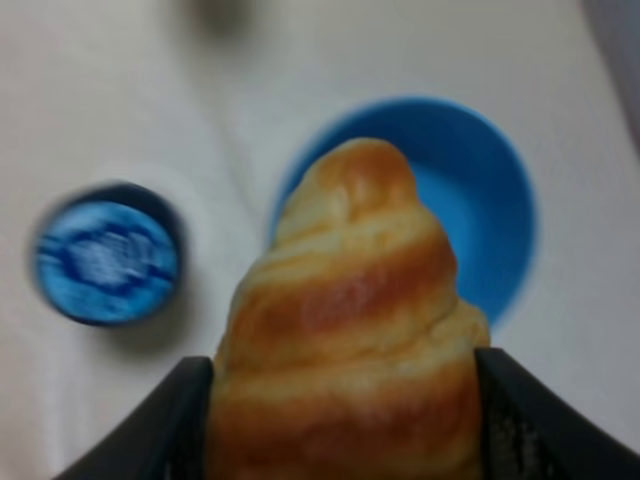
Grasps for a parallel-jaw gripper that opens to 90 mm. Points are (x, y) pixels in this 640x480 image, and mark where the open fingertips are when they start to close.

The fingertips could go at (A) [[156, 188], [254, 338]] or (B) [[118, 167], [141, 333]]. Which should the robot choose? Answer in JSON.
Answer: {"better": "B", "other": "slips"}

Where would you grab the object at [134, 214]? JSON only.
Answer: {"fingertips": [[68, 170], [160, 334]]}

